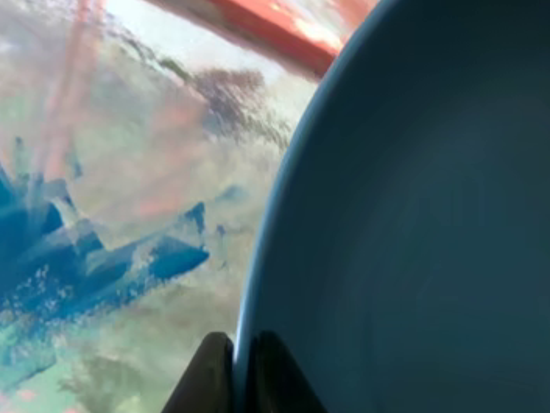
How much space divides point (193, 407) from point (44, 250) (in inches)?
16.47

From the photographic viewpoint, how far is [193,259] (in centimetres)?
48.8

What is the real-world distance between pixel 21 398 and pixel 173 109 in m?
0.376

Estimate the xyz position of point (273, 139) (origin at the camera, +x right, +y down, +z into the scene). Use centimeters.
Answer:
(-0.2, -5.8, 43.3)

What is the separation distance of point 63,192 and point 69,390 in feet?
0.867

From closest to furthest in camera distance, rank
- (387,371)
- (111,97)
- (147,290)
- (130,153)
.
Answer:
(387,371) < (111,97) < (130,153) < (147,290)

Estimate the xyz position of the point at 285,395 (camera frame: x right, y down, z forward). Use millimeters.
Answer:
(1, 25, 69)

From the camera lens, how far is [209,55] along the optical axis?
37.4cm

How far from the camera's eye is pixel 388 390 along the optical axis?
0.135 m

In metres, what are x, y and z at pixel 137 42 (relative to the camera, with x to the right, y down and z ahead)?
(-0.099, -0.118, 0.353)

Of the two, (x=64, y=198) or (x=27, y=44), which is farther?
(x=64, y=198)

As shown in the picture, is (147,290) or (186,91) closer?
(186,91)

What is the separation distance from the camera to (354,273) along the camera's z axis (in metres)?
0.126

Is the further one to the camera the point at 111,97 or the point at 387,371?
the point at 111,97

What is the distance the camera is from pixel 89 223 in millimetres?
432

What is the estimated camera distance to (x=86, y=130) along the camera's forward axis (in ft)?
1.250

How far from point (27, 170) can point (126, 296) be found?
0.547 ft

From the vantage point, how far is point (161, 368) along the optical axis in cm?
57.2

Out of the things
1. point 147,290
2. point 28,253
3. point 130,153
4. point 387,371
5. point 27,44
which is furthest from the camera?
point 147,290

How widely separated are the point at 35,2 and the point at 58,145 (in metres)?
0.109

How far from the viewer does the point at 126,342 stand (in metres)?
0.532

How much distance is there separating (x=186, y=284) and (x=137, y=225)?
0.090 meters

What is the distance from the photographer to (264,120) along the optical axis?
420 millimetres
